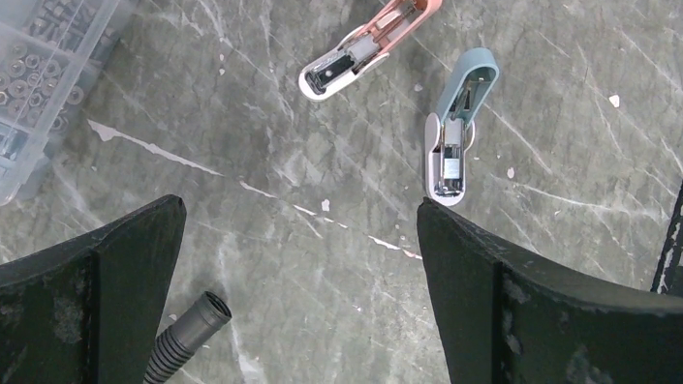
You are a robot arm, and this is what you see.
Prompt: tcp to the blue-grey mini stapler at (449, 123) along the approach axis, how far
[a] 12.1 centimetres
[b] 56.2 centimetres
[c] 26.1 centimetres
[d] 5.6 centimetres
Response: [a]

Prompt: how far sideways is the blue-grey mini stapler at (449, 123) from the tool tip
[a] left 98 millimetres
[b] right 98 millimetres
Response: [b]

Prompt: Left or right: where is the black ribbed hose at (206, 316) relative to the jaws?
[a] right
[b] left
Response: [b]

